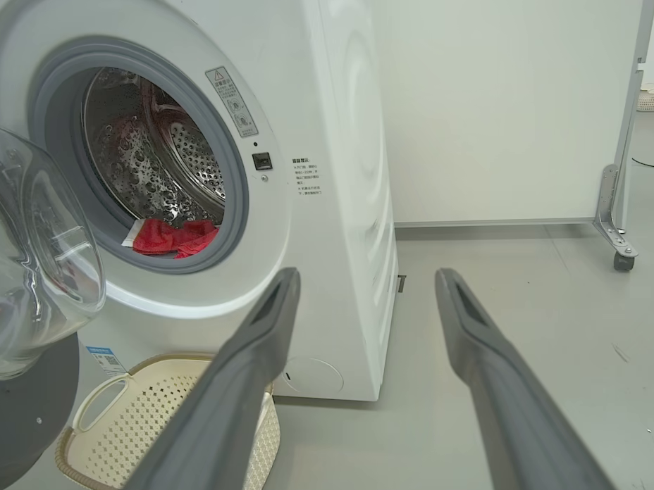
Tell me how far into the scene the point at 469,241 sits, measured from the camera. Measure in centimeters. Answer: 102.9 cm
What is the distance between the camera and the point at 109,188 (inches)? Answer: 23.6 in
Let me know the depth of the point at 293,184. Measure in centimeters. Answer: 42.0 cm
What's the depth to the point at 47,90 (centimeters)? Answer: 47.5 cm
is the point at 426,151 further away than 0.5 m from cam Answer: yep
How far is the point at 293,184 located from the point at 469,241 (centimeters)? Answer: 77.1 cm
